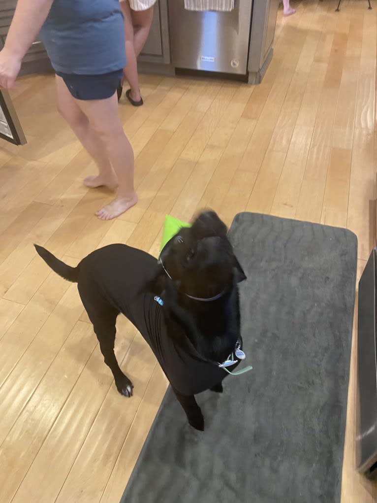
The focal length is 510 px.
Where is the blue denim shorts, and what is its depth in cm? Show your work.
Position in the image: (92, 84)
Edge pixels: (66, 85), (120, 83)
Span in the image = √((120 − 66)² + (85 − 83)²) = 54 px
Actual span ≈ 22.3 cm
Depth = focal length × actual span ÷ span in the image = 510 × 22.3 ÷ 54 = 210.6 cm
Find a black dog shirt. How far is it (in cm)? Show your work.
Position in the image: (143, 309)
Edge pixels: (89, 255), (205, 389)
Span in the image = √((205 − 89)² + (389 − 255)²) = 177 px
Actual span ≈ 54.9 cm
Depth = focal length × actual span ÷ span in the image = 510 × 54.9 ÷ 177 = 158.2 cm
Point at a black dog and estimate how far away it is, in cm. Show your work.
Position in the image: (168, 306)
Edge pixels: (35, 246), (237, 363)
Span in the image = √((237 − 35)² + (363 − 246)²) = 233 px
Actual span ≈ 66.3 cm
Depth = focal length × actual span ÷ span in the image = 510 × 66.3 ÷ 233 = 145.1 cm
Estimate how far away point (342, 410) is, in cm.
186.4
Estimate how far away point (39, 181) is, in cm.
288.0
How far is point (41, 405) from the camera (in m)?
1.906
